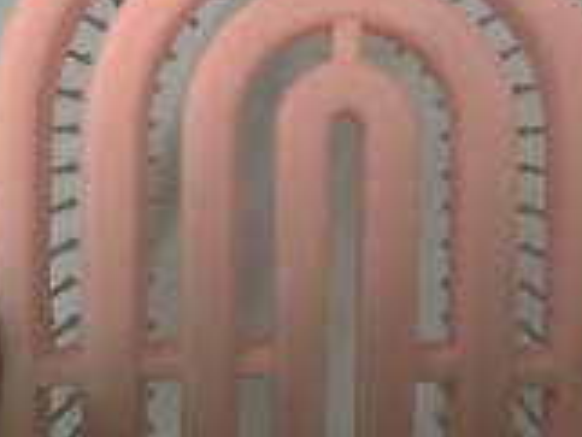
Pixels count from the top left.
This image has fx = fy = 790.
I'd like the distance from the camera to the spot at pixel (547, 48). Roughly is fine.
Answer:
Roughly 3 in.
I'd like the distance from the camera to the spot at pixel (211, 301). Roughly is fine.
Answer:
Roughly 3 in.
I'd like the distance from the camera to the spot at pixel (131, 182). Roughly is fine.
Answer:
Roughly 3 in.
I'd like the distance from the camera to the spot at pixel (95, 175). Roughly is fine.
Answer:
Roughly 3 in.
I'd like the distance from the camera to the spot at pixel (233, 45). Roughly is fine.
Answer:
Roughly 3 in.
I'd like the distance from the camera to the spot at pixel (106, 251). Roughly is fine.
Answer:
Roughly 3 in.
